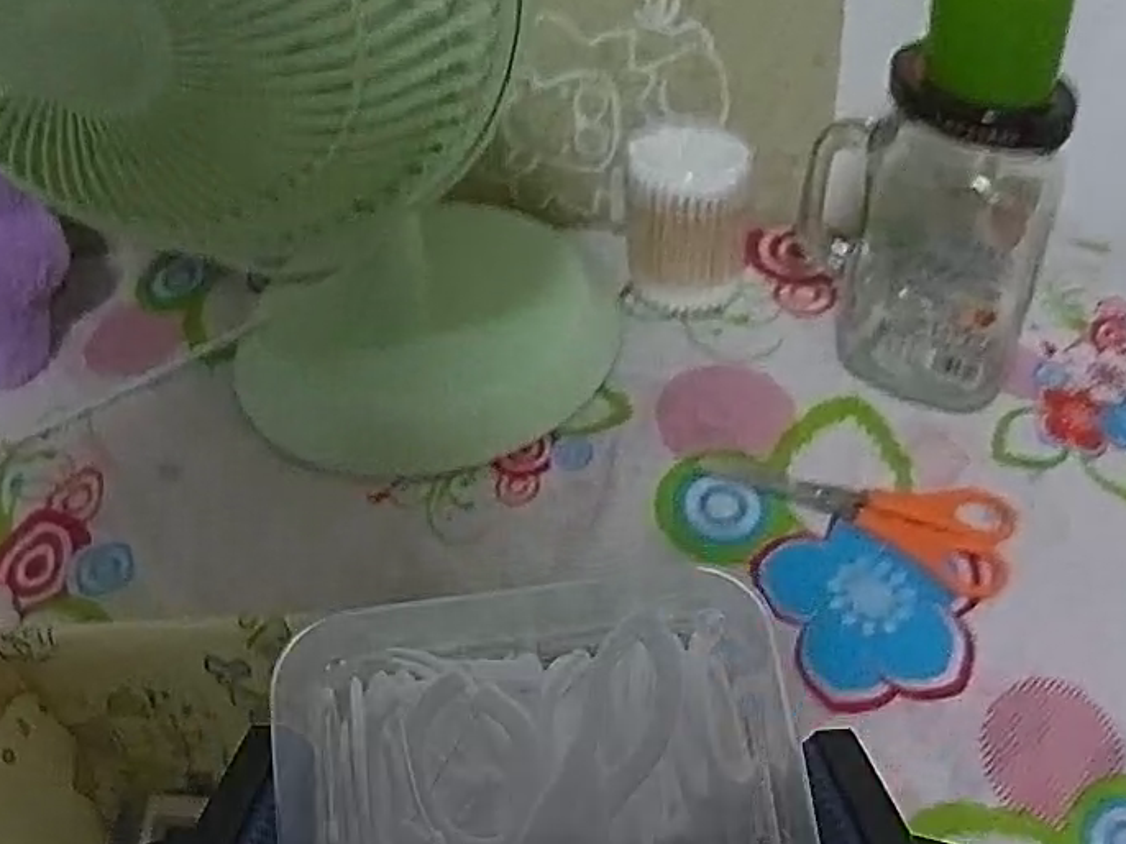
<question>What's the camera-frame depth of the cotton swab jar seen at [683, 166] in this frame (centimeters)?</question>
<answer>It's roughly 41.4 cm from the lens.</answer>
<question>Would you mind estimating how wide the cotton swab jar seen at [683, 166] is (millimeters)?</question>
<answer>It measures about 52 mm.</answer>
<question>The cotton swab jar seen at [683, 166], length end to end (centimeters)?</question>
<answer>Estimated 8.8 cm.</answer>
